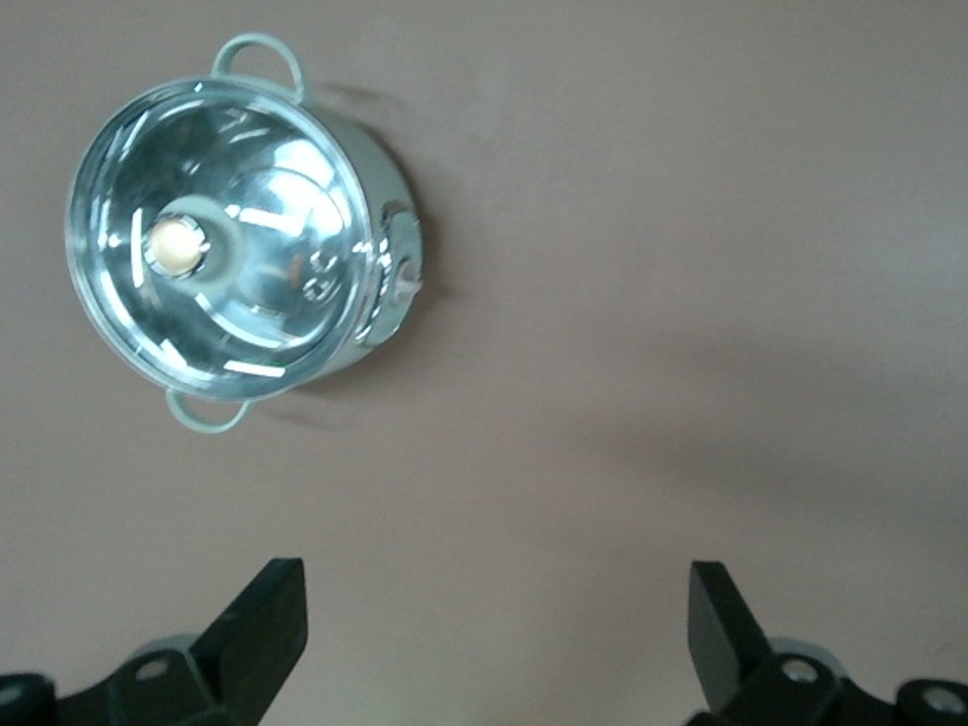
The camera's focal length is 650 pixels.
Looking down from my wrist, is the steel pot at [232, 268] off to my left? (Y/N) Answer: Y
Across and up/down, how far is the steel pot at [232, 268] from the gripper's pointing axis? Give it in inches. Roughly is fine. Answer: left 8 inches; up 4 inches
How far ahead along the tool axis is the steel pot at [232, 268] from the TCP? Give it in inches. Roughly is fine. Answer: 12 inches
